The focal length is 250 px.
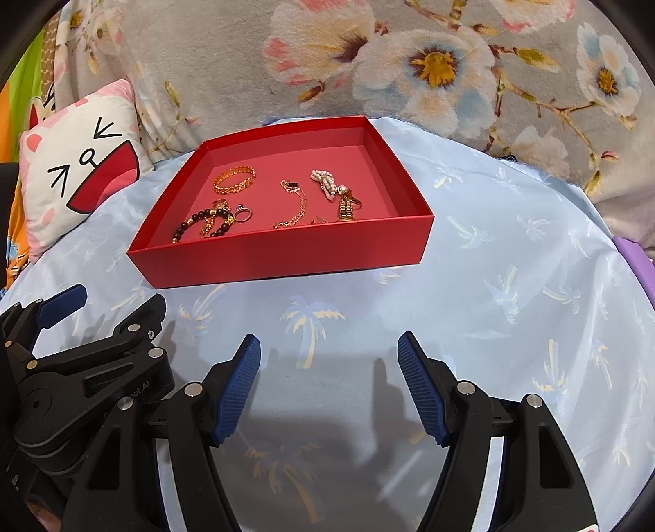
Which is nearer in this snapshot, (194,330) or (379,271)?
(194,330)

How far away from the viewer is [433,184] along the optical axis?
0.26m

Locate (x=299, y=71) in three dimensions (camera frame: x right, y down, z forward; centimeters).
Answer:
(-4.6, -32.0, 30.1)

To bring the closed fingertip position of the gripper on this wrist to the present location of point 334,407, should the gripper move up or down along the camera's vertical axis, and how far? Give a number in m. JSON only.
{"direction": "down", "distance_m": 0.037}

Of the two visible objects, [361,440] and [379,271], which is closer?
[361,440]

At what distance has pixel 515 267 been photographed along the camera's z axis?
0.19m

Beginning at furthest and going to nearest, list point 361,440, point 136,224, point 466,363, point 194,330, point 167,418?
point 136,224 → point 194,330 → point 466,363 → point 361,440 → point 167,418

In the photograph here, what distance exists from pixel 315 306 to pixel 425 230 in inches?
3.80

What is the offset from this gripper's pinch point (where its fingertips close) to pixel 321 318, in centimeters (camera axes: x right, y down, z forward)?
(-0.6, -0.7, 4.2)

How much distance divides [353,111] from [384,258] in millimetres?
300

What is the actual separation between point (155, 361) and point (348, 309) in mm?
127

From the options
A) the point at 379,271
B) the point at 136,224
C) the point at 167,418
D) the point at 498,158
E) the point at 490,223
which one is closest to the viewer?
the point at 167,418

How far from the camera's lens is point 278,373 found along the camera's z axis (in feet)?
0.47

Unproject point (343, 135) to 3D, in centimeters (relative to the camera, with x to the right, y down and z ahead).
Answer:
(2.1, -20.5, 33.2)

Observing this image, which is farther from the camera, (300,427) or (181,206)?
(181,206)

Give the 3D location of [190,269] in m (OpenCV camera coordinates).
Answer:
(-0.110, -0.005, 0.181)

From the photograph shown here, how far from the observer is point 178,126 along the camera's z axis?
40.9cm

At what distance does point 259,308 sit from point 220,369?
9.5 centimetres

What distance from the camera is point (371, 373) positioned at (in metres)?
0.14

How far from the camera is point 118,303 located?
0.18 m

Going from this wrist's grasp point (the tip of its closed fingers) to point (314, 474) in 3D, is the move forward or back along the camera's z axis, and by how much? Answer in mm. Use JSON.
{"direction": "back", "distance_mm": 30}

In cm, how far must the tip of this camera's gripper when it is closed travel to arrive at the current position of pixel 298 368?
3.2

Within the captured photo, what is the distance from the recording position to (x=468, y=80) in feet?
0.79

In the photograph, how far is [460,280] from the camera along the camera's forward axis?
7.31 inches

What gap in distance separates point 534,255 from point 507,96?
0.26 metres

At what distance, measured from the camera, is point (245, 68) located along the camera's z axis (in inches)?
11.97

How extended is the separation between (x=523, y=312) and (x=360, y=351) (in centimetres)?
14.0
